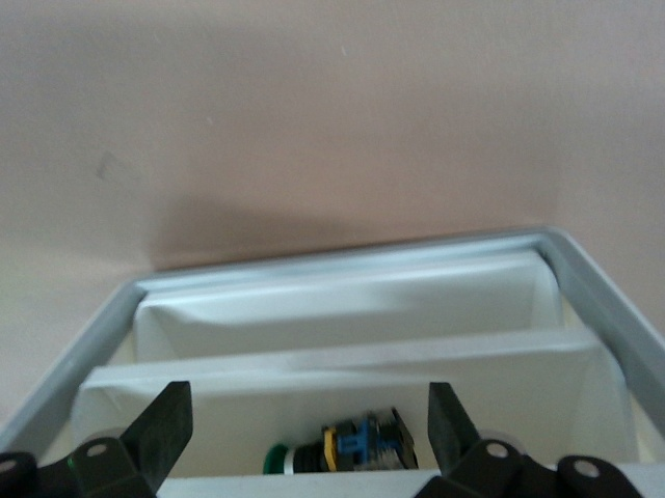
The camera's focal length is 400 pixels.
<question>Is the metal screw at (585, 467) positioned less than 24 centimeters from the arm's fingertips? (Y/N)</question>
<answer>Y</answer>
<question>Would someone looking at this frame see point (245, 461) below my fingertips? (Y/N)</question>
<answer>Y</answer>
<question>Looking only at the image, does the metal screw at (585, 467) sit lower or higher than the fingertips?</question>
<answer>lower</answer>
